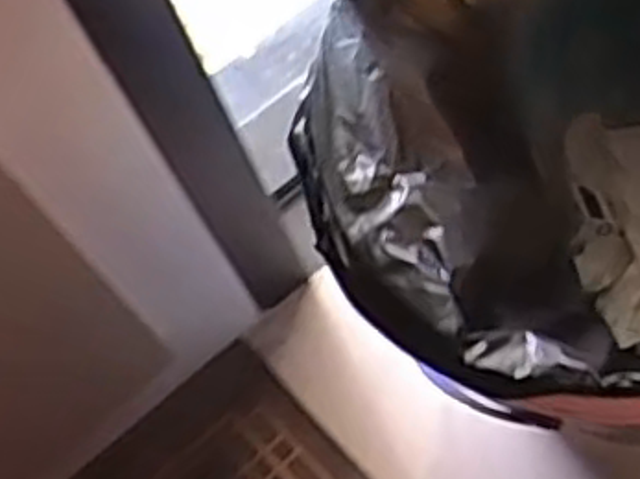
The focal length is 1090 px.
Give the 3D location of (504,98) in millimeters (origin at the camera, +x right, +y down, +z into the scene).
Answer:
(114, -88, 667)

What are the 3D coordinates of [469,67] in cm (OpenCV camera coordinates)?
(8.1, -9.4, 59.0)

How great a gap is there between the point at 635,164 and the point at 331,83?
28.8cm

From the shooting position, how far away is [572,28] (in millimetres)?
624

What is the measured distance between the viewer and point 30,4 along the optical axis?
1.724 feet

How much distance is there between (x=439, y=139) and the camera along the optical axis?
52.3cm

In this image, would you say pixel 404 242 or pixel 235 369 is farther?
pixel 235 369

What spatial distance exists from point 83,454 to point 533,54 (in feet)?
1.435

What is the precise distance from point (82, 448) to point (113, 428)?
0.028m

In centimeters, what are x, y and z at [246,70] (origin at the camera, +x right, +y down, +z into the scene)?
(-6.3, -14.9, 98.4)

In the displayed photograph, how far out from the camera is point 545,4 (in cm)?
61.0

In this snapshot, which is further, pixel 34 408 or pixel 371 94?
pixel 34 408

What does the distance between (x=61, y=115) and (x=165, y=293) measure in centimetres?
18.4

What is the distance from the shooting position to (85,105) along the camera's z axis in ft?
1.925

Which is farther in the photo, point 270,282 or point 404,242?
point 270,282

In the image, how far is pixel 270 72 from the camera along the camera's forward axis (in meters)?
0.983

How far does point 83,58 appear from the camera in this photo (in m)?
0.572

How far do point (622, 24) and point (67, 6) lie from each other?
1.004 feet

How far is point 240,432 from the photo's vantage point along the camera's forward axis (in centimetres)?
83.7

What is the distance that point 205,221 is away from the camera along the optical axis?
2.409 feet

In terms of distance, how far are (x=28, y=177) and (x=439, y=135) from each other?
0.692 feet
